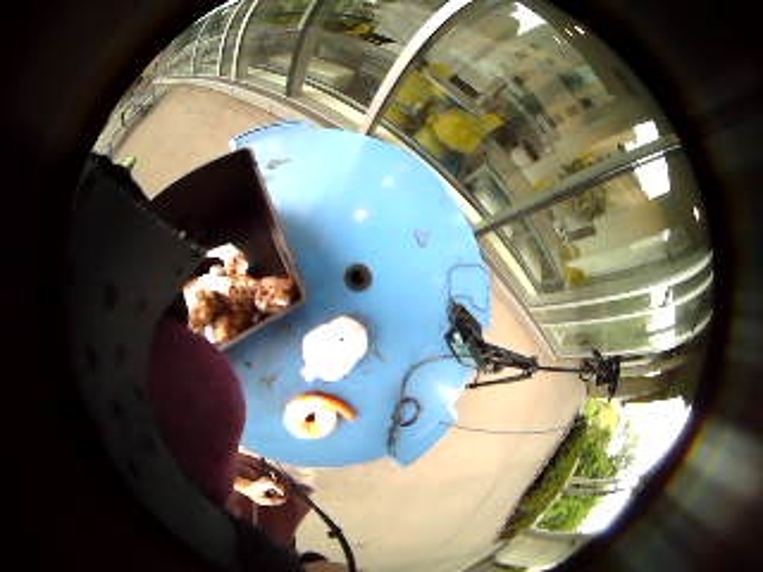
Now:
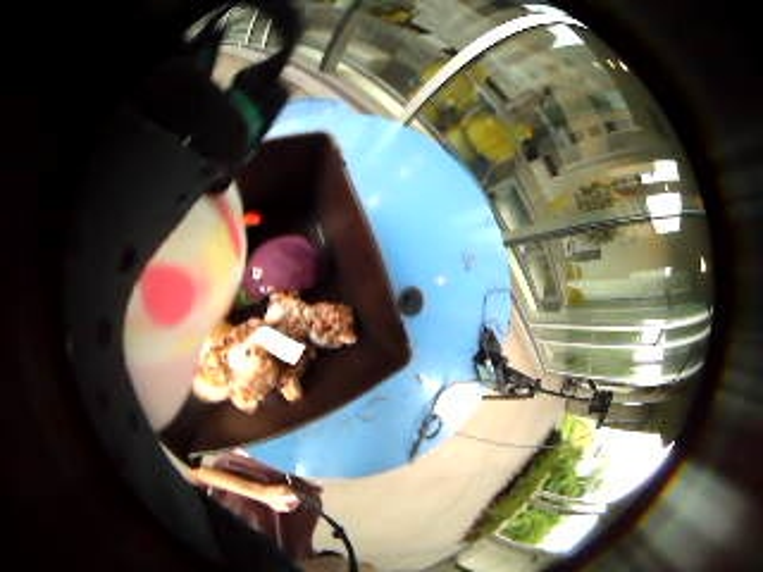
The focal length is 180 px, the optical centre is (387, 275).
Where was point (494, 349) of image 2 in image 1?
[465, 323]
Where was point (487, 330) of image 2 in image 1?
[457, 305]
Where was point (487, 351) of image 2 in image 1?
[455, 325]
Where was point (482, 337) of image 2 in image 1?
[451, 312]
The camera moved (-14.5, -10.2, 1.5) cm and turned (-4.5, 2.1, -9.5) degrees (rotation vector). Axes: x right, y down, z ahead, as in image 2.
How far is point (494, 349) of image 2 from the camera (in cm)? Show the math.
Same point in image 1: (465, 323)
Lens distortion: too large to triangulate
Estimated depth ≈ 48.0 cm
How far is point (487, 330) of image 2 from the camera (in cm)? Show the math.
Same point in image 1: (457, 305)
Lens distortion: too large to triangulate
Estimated depth ≈ 53.1 cm
